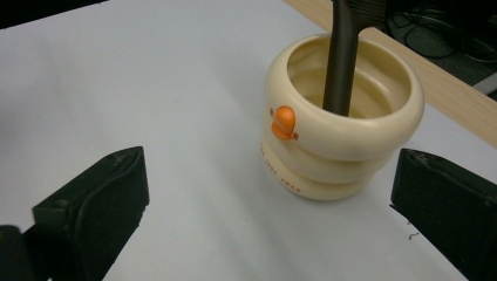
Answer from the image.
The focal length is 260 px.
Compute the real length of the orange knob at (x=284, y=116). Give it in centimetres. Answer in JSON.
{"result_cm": 2.0}
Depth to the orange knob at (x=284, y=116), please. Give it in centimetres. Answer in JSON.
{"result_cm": 14.9}
